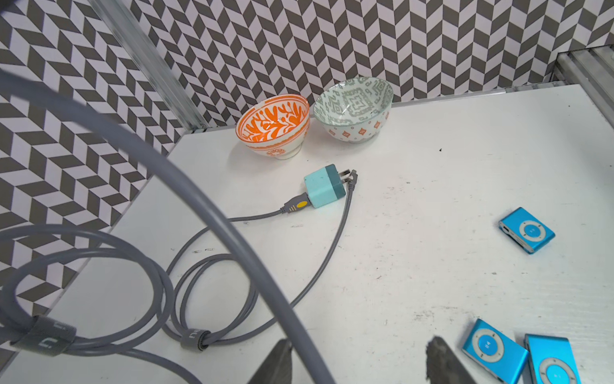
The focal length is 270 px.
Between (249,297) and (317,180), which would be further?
(317,180)

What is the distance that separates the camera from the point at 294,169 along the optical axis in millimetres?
417

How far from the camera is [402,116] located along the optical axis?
0.409 m

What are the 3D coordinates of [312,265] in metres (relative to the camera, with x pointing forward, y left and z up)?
(0.303, -0.008, -0.078)

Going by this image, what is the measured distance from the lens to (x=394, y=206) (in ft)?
1.027

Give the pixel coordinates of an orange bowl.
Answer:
(274,129)

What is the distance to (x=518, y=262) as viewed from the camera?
227 mm

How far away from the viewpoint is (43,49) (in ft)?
1.397

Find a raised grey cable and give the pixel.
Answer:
[229,233]

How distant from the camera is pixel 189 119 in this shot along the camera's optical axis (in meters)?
0.614

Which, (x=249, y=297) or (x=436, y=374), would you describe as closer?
(x=436, y=374)

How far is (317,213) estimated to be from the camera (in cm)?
34.8

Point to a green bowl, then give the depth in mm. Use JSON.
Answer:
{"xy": [352, 108], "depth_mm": 425}

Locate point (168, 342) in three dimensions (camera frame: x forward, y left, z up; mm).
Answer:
(309, 142, -148)

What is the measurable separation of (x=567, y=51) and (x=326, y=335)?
0.530 metres

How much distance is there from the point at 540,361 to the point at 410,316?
9.7 cm

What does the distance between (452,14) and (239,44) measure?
14.02 inches

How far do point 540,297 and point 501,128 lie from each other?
8.61 inches

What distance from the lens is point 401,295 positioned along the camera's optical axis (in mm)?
248

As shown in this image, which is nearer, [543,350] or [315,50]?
[543,350]
